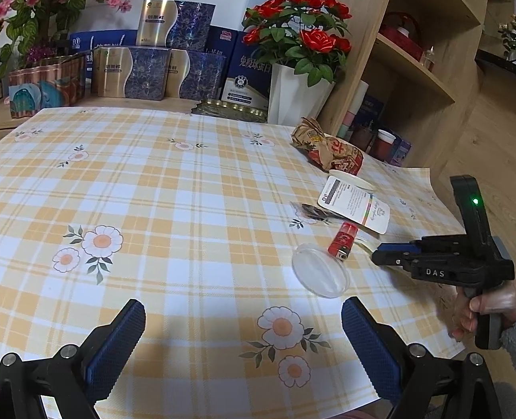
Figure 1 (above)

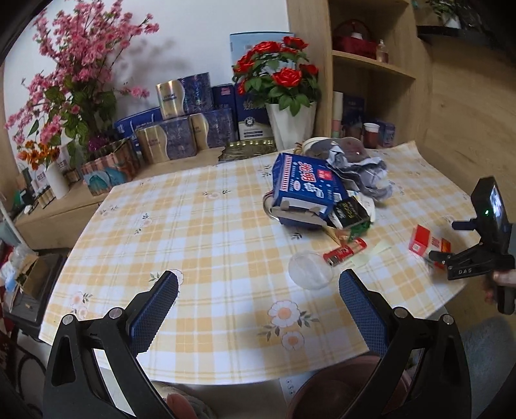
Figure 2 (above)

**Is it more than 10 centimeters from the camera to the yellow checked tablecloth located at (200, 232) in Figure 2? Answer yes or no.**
yes

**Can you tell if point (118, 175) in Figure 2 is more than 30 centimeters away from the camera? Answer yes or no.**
yes

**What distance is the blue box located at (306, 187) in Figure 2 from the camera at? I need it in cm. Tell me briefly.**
26.5 centimeters.

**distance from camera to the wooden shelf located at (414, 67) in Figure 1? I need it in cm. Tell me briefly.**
Its depth is about 52.7 centimeters.

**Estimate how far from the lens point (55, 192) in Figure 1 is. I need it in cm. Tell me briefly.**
It's 20.8 centimeters away.

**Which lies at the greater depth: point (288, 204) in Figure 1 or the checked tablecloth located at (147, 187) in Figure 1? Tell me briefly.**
point (288, 204) in Figure 1

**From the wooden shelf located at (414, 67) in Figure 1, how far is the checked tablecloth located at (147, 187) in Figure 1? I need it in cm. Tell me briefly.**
Around 76.4 centimeters, point to point.

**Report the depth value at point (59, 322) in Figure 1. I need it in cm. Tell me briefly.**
Depth: 11.6 centimeters.

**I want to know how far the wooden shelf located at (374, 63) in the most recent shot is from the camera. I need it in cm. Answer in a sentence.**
The camera is 42.8 centimeters from the wooden shelf located at (374, 63) in the most recent shot.

